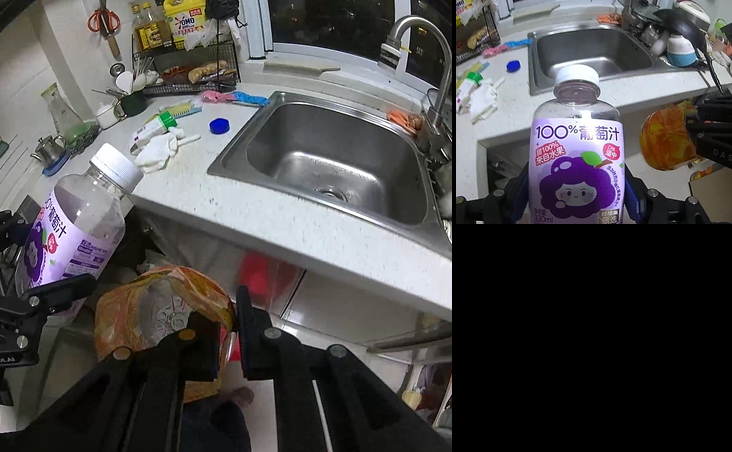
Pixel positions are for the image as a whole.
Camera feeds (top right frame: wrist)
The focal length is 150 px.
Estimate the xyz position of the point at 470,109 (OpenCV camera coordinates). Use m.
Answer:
(-0.294, -0.014, 0.264)

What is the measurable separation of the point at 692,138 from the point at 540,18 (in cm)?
72.4

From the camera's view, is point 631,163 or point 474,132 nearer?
point 474,132

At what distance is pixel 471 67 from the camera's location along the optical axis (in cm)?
35.3

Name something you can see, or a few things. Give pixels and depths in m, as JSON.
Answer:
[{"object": "purple juice bottle", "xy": [575, 167], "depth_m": 0.078}]

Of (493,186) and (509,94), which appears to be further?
(493,186)

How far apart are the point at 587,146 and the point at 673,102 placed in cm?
41.8

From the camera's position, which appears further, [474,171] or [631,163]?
[631,163]

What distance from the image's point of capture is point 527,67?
0.39 meters

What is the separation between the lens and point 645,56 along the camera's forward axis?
0.50 meters

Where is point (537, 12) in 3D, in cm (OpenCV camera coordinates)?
(-23.3, -46.2, 52.2)

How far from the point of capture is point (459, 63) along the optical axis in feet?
1.38

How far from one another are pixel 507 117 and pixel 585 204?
0.29 meters

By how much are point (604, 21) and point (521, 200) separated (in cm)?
75.2

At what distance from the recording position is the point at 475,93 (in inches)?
11.47

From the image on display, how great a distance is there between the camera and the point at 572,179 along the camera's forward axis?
0.07 m

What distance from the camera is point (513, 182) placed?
7.6 centimetres

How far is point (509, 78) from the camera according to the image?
0.36m
